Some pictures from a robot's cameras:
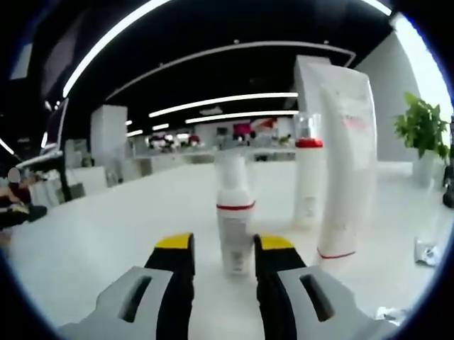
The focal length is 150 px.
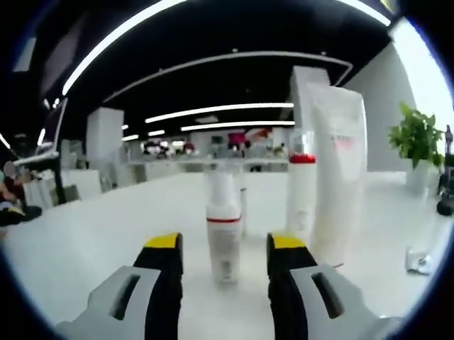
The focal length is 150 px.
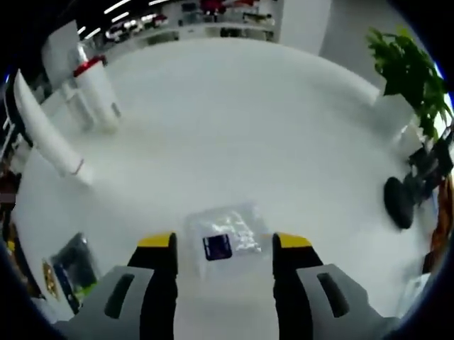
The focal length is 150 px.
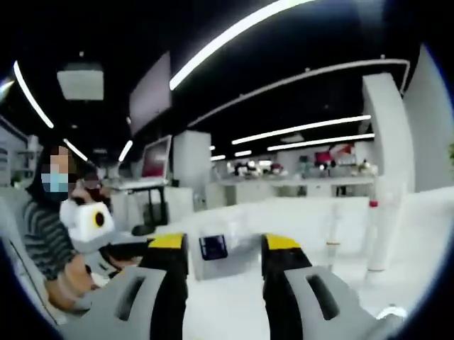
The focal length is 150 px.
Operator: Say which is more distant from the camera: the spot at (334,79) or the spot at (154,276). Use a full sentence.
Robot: As for the spot at (334,79) and the spot at (154,276), the farther away is the spot at (334,79).
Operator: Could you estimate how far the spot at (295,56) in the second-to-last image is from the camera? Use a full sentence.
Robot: Seen from the camera, the spot at (295,56) in the second-to-last image lies at a depth of 44.0cm.
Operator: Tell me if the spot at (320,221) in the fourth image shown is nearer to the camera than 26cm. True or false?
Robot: false
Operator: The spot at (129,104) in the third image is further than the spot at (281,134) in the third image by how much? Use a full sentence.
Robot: The extra depth of the spot at (129,104) in the third image over the spot at (281,134) in the third image is 4.6cm.
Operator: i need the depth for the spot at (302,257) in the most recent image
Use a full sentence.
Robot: The distance from the camera to the spot at (302,257) in the most recent image comes out to 7.0cm.
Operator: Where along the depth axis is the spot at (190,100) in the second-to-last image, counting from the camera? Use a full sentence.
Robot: The camera sees the spot at (190,100) in the second-to-last image at a depth of 22.5cm.
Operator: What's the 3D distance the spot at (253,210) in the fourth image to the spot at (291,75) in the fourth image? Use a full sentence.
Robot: The actual distance between the spot at (253,210) in the fourth image and the spot at (291,75) in the fourth image is close to 255.3cm.
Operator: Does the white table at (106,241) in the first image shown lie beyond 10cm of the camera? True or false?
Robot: true
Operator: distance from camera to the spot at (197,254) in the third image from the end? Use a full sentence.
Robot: From where the picture was taken, the spot at (197,254) in the third image from the end is about 18.0cm away.
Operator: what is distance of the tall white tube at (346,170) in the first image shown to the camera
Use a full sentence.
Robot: Relative to the camera, the tall white tube at (346,170) in the first image shown sits at a depth of 7.6cm.
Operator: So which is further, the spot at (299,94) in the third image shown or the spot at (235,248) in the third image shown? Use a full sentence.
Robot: Looking at the spot at (299,94) in the third image shown and the spot at (235,248) in the third image shown, the one further back is the spot at (299,94) in the third image shown.
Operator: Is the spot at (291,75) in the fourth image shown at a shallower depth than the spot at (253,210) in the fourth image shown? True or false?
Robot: false
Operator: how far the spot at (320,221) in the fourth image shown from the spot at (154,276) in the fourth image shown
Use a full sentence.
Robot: The spot at (320,221) in the fourth image shown and the spot at (154,276) in the fourth image shown sit about 59.6cm from each other.
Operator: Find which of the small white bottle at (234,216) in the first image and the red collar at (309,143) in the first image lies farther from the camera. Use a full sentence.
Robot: Of the small white bottle at (234,216) in the first image and the red collar at (309,143) in the first image, the one sitting further away is the red collar.
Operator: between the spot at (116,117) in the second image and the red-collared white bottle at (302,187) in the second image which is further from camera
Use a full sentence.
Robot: For the spot at (116,117) in the second image versus the red-collared white bottle at (302,187) in the second image, the deeper object is the spot at (116,117) in the second image.
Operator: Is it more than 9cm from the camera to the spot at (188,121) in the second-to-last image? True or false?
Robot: true
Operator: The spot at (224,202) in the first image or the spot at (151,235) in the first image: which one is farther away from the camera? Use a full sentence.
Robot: Of the spot at (224,202) in the first image and the spot at (151,235) in the first image, the more distant from the viewpoint is the spot at (151,235) in the first image.
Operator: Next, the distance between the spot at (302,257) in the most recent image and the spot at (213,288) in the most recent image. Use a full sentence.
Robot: From the spot at (302,257) in the most recent image to the spot at (213,288) in the most recent image it is 22.0cm.
